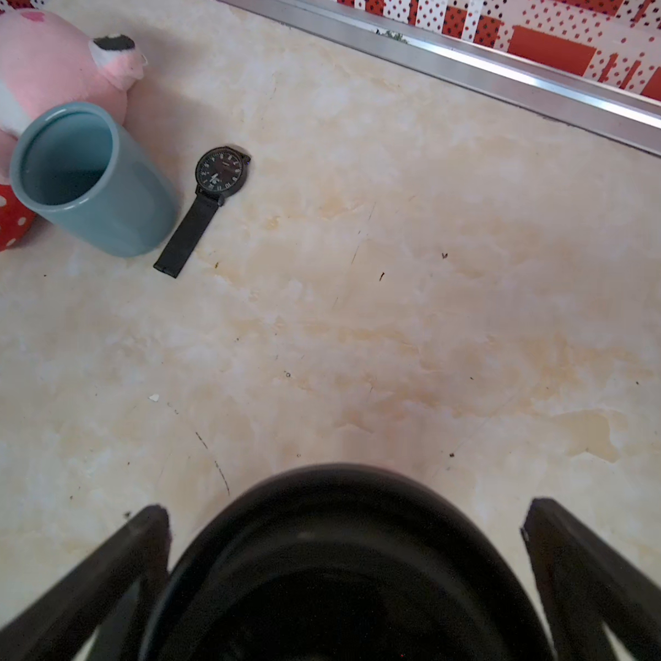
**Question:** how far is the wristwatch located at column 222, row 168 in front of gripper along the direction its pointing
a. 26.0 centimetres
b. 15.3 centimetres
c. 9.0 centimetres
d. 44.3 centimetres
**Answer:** a

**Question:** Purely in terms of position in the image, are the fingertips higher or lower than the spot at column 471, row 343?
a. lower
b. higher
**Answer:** a

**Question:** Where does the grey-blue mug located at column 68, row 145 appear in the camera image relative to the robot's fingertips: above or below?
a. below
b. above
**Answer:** b

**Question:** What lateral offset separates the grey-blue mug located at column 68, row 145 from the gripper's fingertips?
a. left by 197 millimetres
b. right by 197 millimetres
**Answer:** a

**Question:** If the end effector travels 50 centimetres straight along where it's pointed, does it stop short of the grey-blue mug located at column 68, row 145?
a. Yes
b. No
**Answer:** b

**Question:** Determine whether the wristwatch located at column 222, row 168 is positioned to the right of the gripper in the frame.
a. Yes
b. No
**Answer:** b

